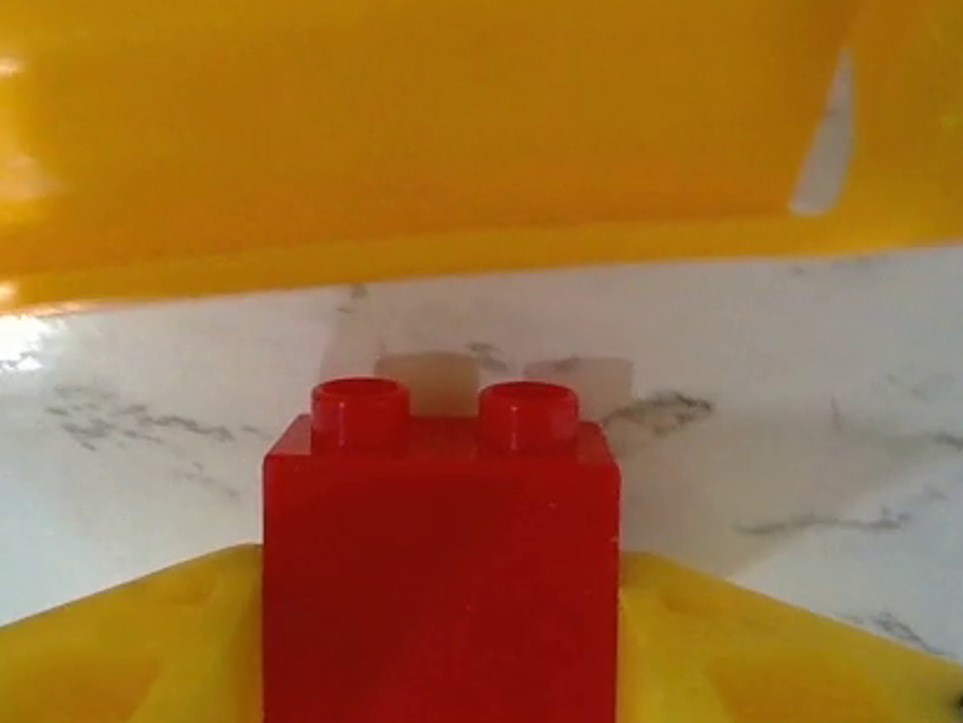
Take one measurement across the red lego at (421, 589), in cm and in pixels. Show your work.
Physical span ≈ 3.1 cm
Edges: (264, 589), (615, 589)
Span in pixels = 615 - 264 = 351 px
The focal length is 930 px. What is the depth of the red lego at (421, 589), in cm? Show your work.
Depth = focal length × physical span / span in pixels = 930 × 3.1 / 351 = 8.2 cm
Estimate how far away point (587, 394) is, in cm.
9.5
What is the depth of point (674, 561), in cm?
9.5
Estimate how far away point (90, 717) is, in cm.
7.2
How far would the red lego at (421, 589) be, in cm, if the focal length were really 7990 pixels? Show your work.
Depth = focal length × physical span / span in pixels = 7990 × 3.1 / 351 = 70.6 cm
